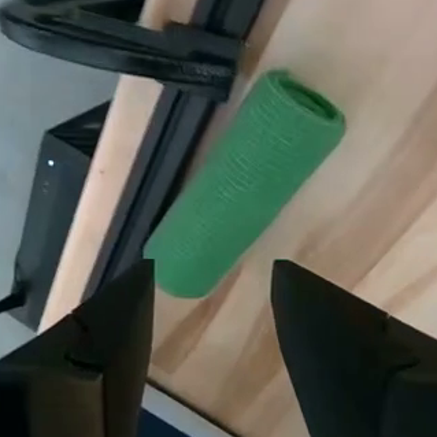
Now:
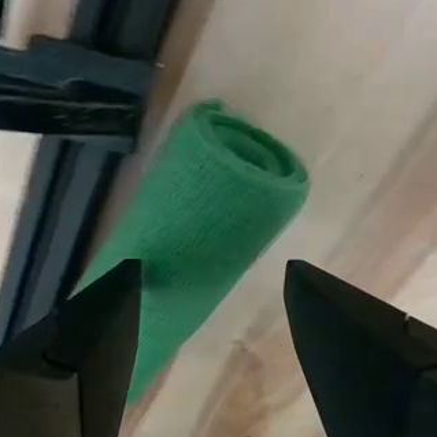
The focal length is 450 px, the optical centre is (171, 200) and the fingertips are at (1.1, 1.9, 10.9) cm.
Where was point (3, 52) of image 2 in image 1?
[145, 31]
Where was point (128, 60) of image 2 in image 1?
[228, 39]
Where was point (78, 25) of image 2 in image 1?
[196, 15]
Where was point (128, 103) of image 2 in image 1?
[227, 65]
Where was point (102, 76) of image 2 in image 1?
[211, 48]
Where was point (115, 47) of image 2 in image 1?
[221, 30]
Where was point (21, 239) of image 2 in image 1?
[140, 163]
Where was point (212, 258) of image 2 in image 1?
[271, 179]
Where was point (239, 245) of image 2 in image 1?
[291, 170]
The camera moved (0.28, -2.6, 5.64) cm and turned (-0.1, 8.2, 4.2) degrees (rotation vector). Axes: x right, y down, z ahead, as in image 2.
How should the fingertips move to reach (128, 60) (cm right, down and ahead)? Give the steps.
Match in image 1: (228, 39)
Lens distortion: small
With the camera's turn undone = (228, 39) rotated by (0.1, -8.2, -4.2) degrees = (151, 38)
Disparity in x = 151 − 128 = 23 px
Pixels from centre = 151 − 171 = -20 px
Depth = (focal length × move right − pixels from centre × move ahead) / disparity = (450 × 0.28 − (-20) × 5.64) / 23 = (126 − (-112.8)) / 23 = 238.8 / 23 = 10.4 cm
Right of the camera = (x − centre x) × depth / focal length = (128 − 171) × 10.4 / 450 = -1.0 cm
Down from the camera = (y − centre y) × depth / focal length = (60 − 200) × 10.4 / 450 = -3.2 cm
Offset = (right, down, depth) − fingertips = (-1.0, -3.2, 10.4) − (1.1, 1.9, 10.9) = (-2.1, -5.1, -0.5) cm
Between the fingers? no
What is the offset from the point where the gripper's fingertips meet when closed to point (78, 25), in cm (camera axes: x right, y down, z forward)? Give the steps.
Match in image 1: (196, 15)
Lens distortion: small
With the camera's turn undone = (196, 15) rotated by (0.1, -8.2, -4.2) degrees = (118, 14)
Disparity in x = 118 − 78 = 40 px
Pixels from centre = 118 − 171 = -53 px
Depth = (focal length × move right − pixels from centre × move ahead) / disparity = (450 × 0.28 − (-53) × 5.64) / 40 = (126 − (-298.92)) / 40 = 424.92 / 40 = 10.6 cm
Right of the camera = (x − centre x) × depth / focal length = (78 − 171) × 10.6 / 450 = -2.2 cm
Down from the camera = (y − centre y) × depth / focal length = (25 − 200) × 10.6 / 450 = -4.1 cm
Offset = (right, down, depth) − fingertips = (-2.2, -4.1, 10.6) − (1.1, 1.9, 10.9) = (-3.3, -6.0, -0.3) cm
Between the fingers? no
